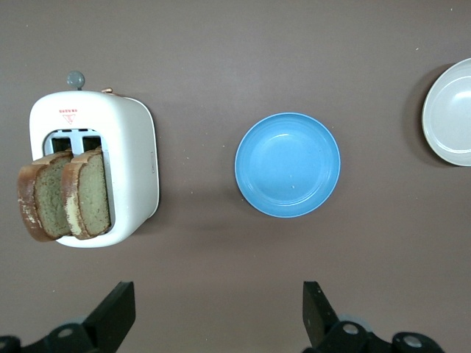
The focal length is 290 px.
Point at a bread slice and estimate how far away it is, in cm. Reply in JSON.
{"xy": [40, 198], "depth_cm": 33.1}
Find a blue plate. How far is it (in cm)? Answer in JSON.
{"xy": [288, 154], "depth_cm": 54.6}
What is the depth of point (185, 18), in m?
0.51
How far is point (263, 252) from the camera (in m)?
0.59
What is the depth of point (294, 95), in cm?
53.3
